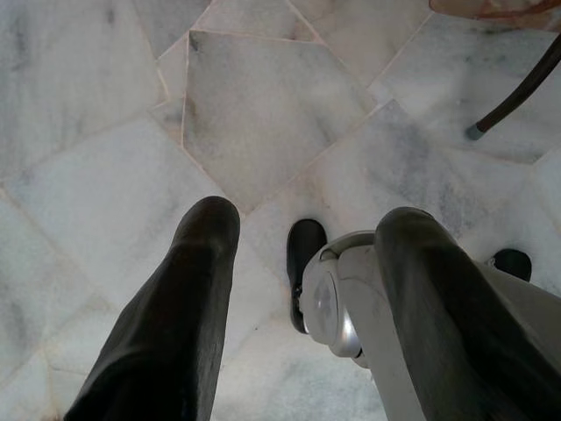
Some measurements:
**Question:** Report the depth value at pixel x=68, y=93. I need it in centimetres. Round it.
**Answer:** approx. 63 cm

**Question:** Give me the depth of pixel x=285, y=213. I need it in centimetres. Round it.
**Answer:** approx. 63 cm

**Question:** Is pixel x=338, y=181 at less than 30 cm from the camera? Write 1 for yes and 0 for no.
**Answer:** 0

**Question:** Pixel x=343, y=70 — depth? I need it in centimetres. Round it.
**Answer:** approx. 62 cm

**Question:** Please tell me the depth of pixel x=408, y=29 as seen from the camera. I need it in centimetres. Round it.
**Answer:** approx. 62 cm

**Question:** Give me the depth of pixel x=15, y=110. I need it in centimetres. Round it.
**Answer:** approx. 64 cm

